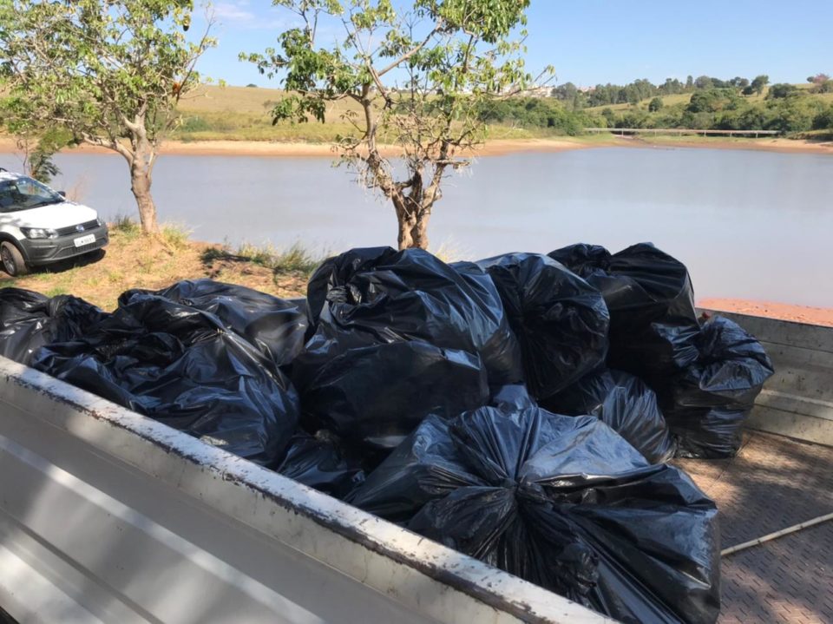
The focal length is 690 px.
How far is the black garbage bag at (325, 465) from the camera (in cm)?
205.9
